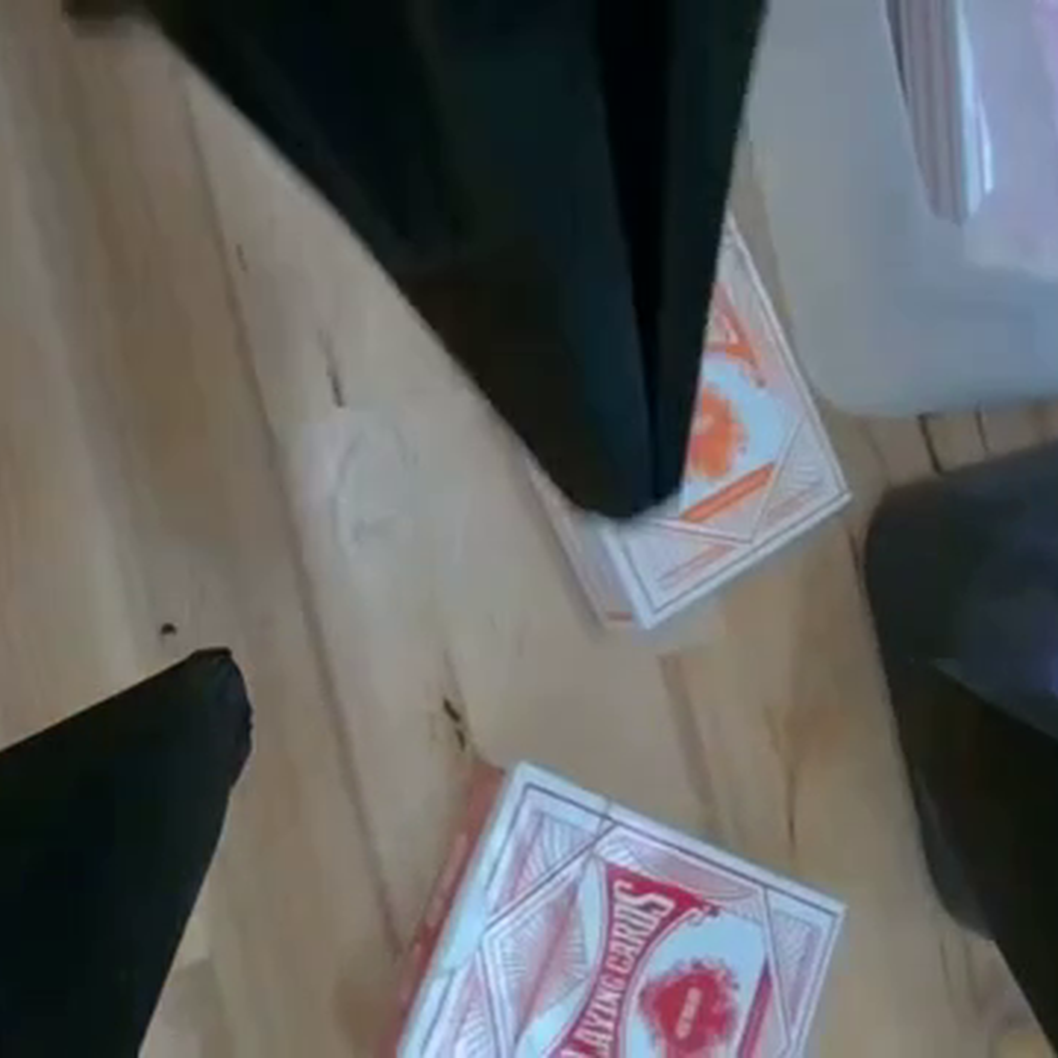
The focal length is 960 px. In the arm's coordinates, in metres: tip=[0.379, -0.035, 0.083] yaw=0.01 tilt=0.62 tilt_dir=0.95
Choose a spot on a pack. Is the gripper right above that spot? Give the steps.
Pack: pixel (624, 947)
Spot straight below the gripper: (365, 678)
Error right in the image: about 0.049 m
Error up in the image: about -0.053 m
Image right, in the arm's axes = (cos(yaw), sin(yaw)) = (cos(0.01), sin(0.01)) = (1.000, 0.010)
Image up, in the arm's axes = (-sin(yaw), cos(yaw)) = (-0.010, 1.000)
Move = error right * image right + error up * image up = 0.049 * (1.000, 0.010) + (-0.053) * (-0.010, 1.000) = (0.050, -0.053) m
Target = tip + move = (0.379, -0.035) + (0.050, -0.053) = (0.429, -0.088) m
Length of the move = sqrt(0.050^2 + (-0.053)^2) = 0.073 m
Lined up (within 0.02 m)? 0.073 >= 0.02, so no
